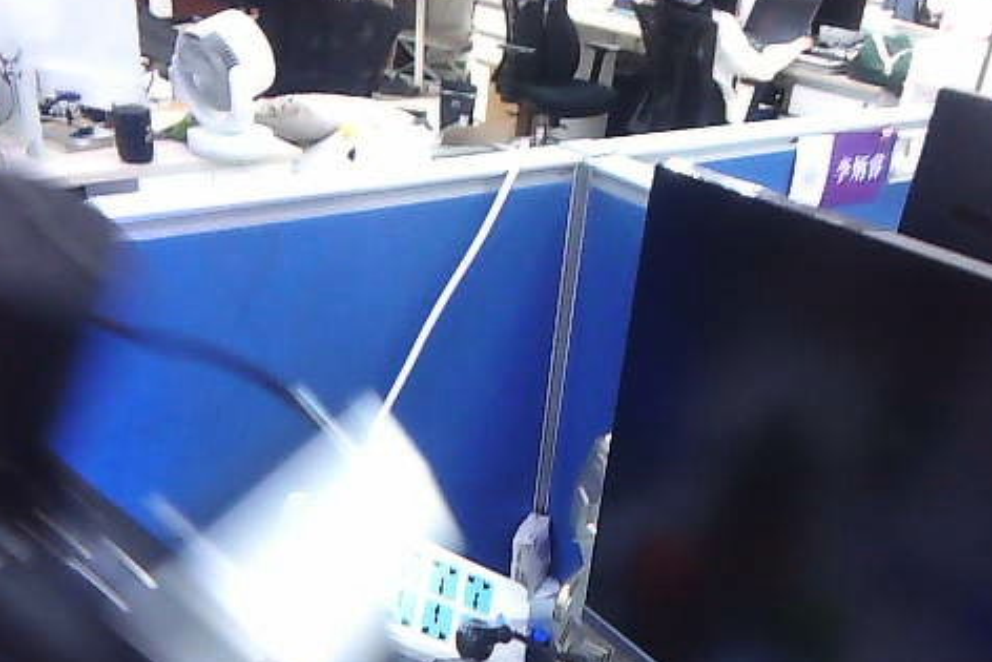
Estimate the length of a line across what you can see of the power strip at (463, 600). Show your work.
Actual size ≈ 9.2 cm
Opposite edges: (442, 656), (477, 566)
Size in pixels = √((477 − 442)² + (656 − 566)²) = 97 px
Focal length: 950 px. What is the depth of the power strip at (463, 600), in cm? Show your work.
Distance from the camera = focal length × actual size / size in pixels = 950 × 9.2 / 97 = 90.1 cm
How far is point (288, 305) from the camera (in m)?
0.722
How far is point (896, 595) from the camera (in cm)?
52.1
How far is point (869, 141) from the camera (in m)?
1.083
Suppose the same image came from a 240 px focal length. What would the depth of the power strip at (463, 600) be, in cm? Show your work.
Distance from the camera = focal length × actual size / size in pixels = 240 × 9.2 / 97 = 22.8 cm
